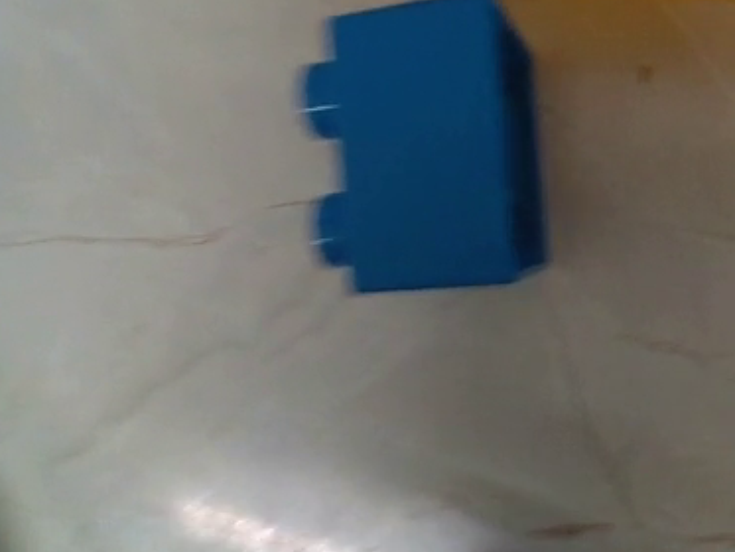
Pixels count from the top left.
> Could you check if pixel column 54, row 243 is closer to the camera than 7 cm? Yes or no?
No.
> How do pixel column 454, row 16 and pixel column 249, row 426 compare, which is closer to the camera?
pixel column 454, row 16
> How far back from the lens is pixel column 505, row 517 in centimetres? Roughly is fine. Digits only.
12
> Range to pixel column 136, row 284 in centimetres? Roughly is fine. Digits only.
14
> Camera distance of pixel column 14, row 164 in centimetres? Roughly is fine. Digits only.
14
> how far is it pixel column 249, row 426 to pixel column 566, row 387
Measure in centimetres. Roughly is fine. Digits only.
5
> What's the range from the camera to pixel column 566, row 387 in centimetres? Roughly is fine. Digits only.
11
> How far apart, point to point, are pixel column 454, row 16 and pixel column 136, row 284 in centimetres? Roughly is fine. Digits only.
8
